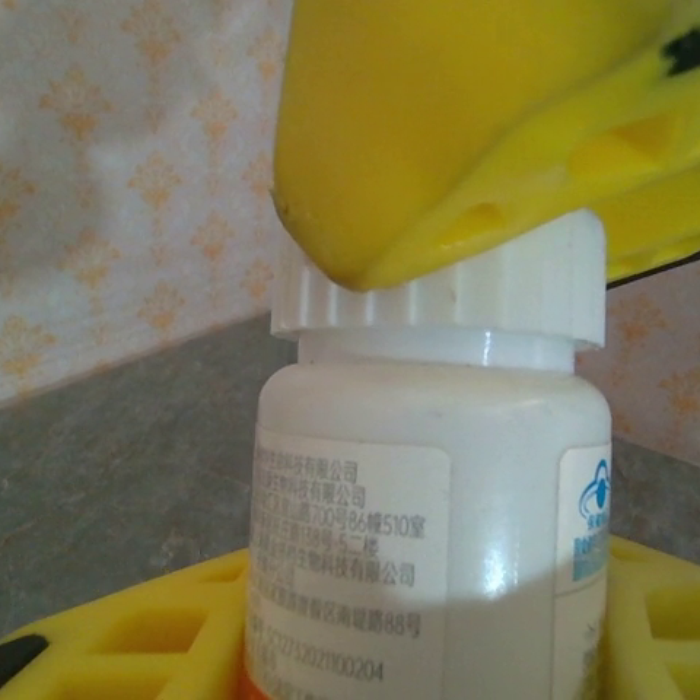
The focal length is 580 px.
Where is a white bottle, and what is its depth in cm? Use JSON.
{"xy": [433, 451], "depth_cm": 5.7}
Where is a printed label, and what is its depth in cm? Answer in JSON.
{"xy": [349, 516], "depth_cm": 5.8}
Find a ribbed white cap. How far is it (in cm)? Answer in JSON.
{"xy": [540, 285], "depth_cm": 6.3}
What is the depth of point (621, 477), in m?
0.489
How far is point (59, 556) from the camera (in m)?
0.323
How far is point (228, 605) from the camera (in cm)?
6.9
